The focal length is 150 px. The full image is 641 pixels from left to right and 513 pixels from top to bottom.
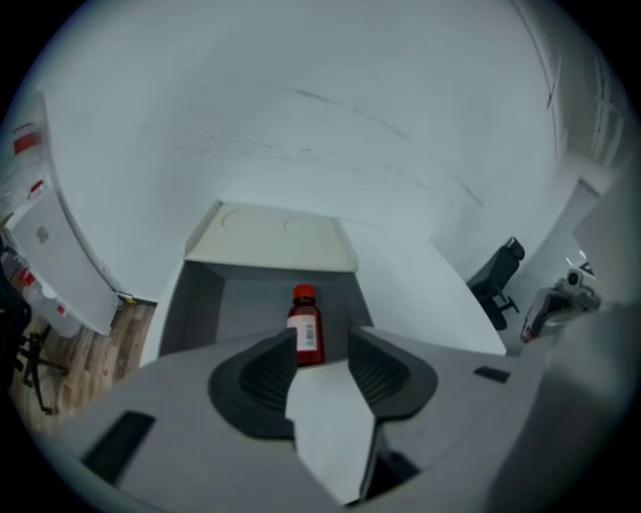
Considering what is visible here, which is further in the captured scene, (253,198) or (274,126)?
(253,198)

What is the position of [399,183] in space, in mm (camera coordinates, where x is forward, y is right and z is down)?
(415, 242, -222)

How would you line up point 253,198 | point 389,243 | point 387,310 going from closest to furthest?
1. point 387,310
2. point 253,198
3. point 389,243

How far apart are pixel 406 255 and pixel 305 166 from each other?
0.383 meters

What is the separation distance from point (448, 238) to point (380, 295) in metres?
0.703

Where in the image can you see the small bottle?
[306,326]

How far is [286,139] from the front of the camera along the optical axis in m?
0.284

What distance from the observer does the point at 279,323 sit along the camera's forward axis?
8.03 inches

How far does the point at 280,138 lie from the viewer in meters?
0.280

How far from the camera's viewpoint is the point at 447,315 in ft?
0.983

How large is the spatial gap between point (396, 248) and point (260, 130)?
0.475m

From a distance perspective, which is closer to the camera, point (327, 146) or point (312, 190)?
point (327, 146)

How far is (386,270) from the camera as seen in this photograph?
0.341 metres

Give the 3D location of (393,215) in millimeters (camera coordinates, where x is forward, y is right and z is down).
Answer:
(504, 258, -141)

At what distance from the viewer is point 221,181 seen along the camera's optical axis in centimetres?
31.1

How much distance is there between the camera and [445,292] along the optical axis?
1.214 feet

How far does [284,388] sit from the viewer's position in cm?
8.0

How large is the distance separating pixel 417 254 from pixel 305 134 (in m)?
0.489
